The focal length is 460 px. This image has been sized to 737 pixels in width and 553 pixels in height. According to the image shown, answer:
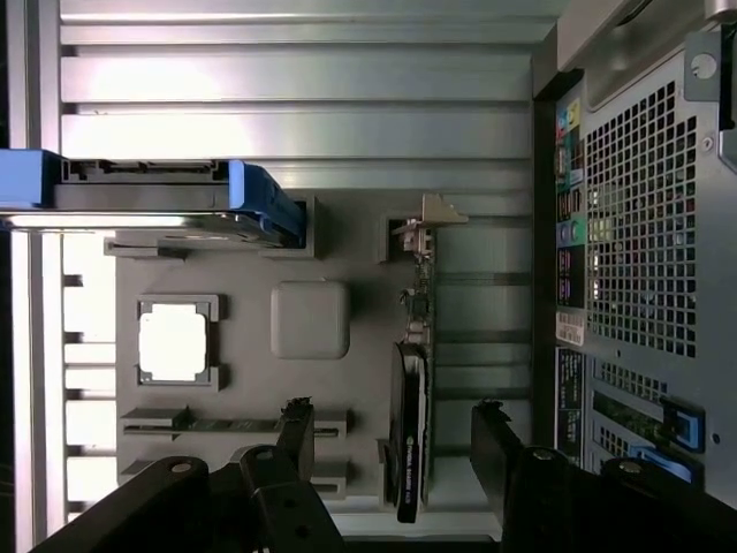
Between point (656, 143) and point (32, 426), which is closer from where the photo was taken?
point (656, 143)

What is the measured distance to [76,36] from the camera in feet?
1.034

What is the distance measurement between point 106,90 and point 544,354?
1.151 ft

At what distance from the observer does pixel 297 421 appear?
0.133 m

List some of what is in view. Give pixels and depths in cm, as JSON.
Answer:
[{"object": "gpu", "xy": [409, 398], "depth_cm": 23.2}]

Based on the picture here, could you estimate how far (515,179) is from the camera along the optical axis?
310 mm

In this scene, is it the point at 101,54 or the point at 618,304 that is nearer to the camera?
the point at 618,304

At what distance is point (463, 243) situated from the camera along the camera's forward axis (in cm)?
31.2

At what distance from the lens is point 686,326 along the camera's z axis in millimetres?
174

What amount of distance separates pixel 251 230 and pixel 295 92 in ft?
0.543

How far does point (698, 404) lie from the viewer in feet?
0.551

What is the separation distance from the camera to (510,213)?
31.0 cm

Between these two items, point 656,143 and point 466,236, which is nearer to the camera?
point 656,143

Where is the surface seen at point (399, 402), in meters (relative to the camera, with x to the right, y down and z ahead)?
(0.017, 0.064, 0.242)

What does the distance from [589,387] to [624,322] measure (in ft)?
0.292

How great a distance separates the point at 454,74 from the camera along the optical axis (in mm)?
310

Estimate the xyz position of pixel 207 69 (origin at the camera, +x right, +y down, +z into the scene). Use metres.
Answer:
(-0.111, -0.148, 0.313)

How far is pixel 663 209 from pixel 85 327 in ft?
1.159
